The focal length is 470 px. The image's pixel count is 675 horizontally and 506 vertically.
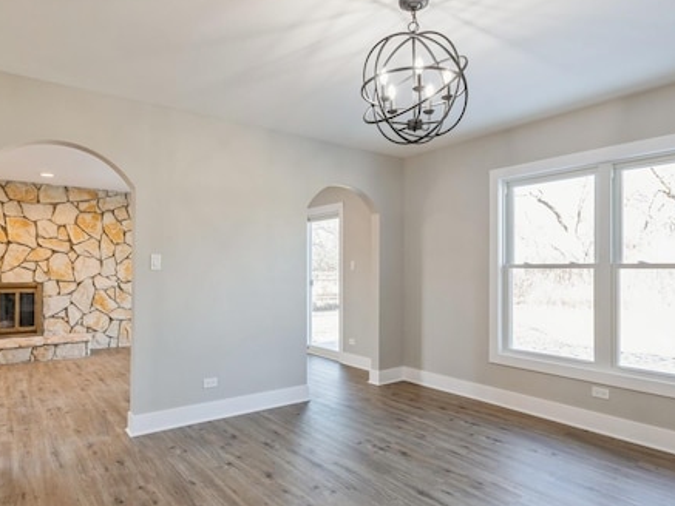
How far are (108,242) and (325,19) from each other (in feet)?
20.8

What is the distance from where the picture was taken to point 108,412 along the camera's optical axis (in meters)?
4.38

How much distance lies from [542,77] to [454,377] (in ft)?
10.4

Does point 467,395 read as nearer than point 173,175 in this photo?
No

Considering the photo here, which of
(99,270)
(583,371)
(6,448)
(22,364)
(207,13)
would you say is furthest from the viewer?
(99,270)

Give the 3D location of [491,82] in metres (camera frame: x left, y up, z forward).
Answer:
(-1.15, 1.27, 3.54)

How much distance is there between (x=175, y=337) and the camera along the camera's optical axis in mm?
4046

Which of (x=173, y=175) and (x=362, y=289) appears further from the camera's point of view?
(x=362, y=289)

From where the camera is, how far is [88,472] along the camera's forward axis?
10.2 feet

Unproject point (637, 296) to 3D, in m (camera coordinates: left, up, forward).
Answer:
(-2.44, -0.36, 3.91)

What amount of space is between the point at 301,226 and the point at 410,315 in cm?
187

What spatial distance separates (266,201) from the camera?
15.2 feet

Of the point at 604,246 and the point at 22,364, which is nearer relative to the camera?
the point at 604,246

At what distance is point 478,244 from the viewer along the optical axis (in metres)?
5.01

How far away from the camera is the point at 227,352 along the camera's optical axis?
14.3 ft

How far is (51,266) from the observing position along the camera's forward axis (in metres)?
7.10

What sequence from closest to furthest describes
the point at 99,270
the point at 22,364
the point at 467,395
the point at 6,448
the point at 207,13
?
the point at 207,13 → the point at 6,448 → the point at 467,395 → the point at 22,364 → the point at 99,270

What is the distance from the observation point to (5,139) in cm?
330

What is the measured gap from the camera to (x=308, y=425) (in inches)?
162

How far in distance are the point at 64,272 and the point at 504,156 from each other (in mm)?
6547

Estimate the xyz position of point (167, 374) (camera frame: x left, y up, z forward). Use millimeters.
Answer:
(1467, -1045, 3999)

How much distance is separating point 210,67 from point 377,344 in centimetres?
360

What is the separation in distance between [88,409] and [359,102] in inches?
151
